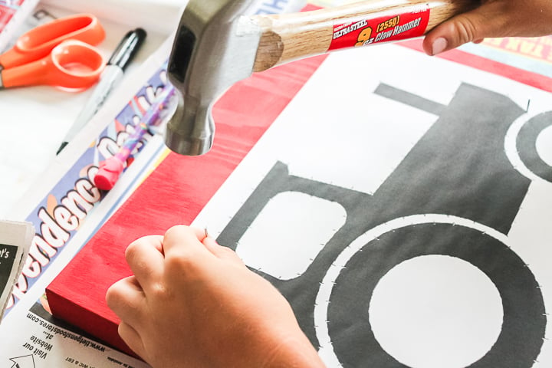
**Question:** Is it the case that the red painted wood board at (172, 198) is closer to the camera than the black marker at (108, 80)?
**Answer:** Yes

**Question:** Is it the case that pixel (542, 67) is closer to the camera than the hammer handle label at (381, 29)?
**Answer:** No

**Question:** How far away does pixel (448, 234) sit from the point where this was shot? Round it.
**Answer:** 64 cm, roughly.

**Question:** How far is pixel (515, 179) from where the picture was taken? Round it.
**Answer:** Roughly 68 cm from the viewpoint.

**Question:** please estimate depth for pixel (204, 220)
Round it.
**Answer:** I'd say 64 cm.

